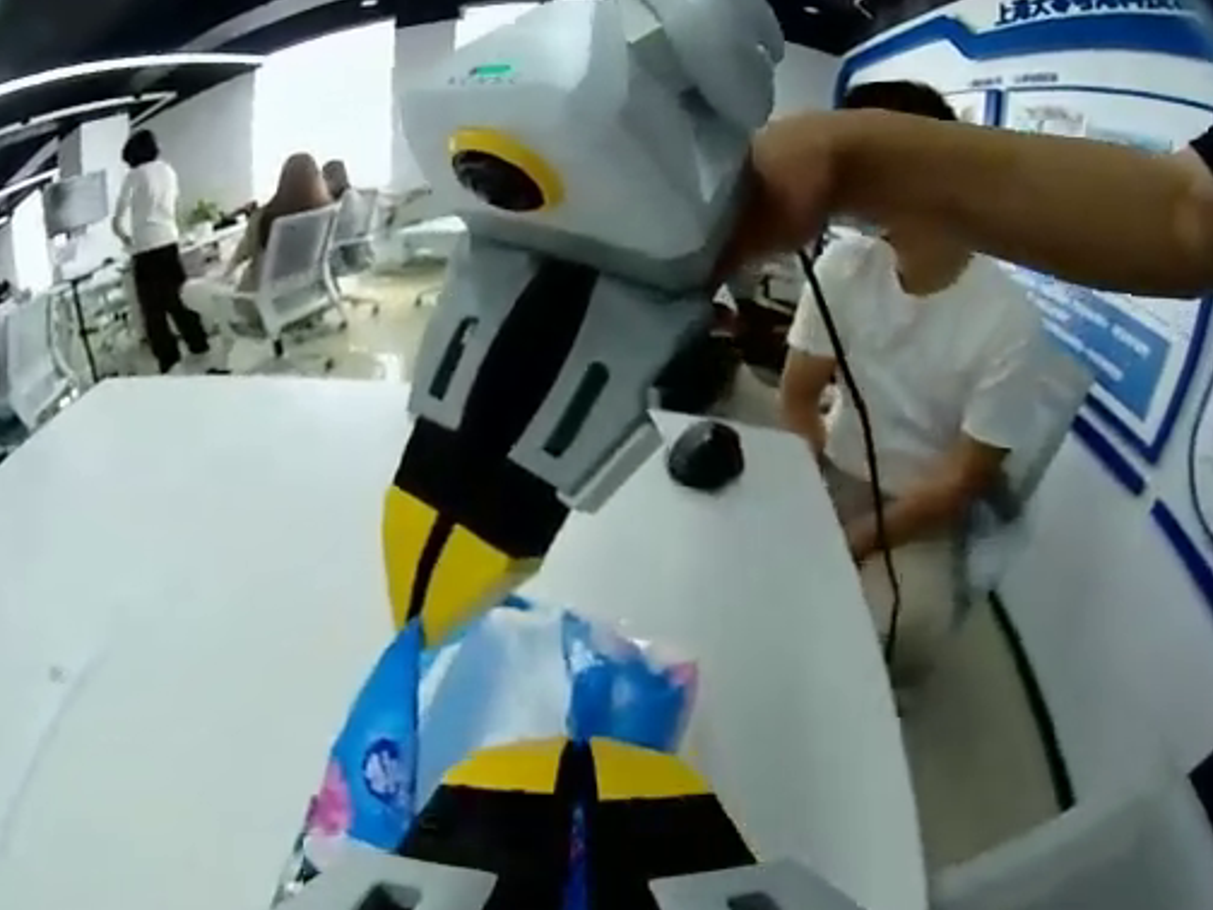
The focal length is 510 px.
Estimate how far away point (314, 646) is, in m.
0.290
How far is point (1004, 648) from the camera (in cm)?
109.8
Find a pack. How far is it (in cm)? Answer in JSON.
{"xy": [509, 699], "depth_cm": 14.2}
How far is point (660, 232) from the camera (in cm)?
9.8
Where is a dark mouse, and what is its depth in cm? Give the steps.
Pixel: (701, 451)
Opposite edges: (682, 433), (730, 481)
Size in the image = sqrt((730 - 682)^2 + (481 - 433)^2) = 68 px
True size ≈ 6.3 cm
Distance from the camera = focal length * true size / size in the image = 510 * 6.3 / 68 = 47.2 cm
